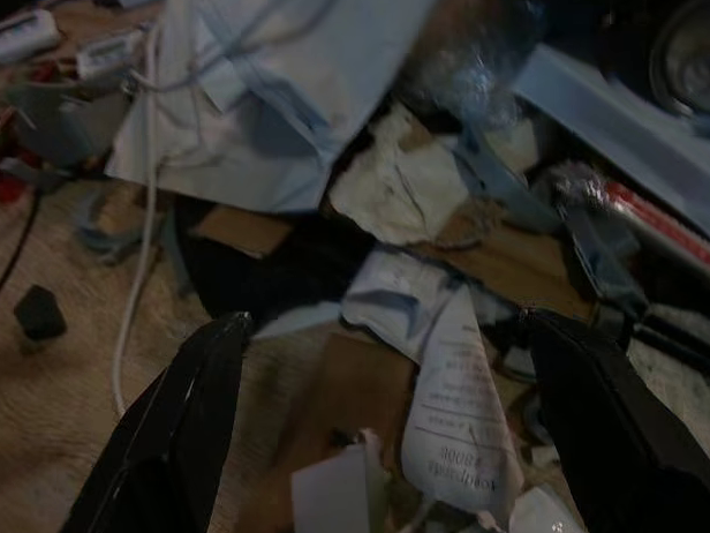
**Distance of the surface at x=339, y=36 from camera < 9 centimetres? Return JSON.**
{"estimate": false}

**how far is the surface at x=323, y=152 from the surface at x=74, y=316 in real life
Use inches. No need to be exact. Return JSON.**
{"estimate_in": 7}

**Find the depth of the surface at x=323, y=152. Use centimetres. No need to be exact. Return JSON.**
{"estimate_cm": 17}

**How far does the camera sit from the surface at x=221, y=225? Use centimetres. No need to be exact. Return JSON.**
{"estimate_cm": 22}

